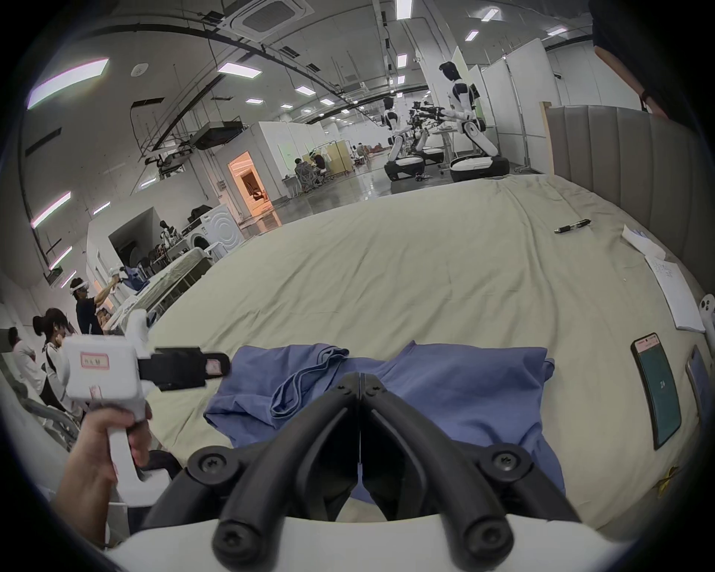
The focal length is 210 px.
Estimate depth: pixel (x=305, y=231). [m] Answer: 0.89
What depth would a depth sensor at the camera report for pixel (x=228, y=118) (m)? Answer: 5.02
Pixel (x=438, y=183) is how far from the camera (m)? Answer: 2.71
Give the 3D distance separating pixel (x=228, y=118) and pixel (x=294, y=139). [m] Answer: 2.78
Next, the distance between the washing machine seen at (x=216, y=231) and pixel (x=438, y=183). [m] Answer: 3.18
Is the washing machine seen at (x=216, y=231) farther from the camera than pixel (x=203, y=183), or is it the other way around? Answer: pixel (x=203, y=183)
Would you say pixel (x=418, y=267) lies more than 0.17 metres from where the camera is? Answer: Yes.
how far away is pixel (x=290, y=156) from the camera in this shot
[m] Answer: 6.75
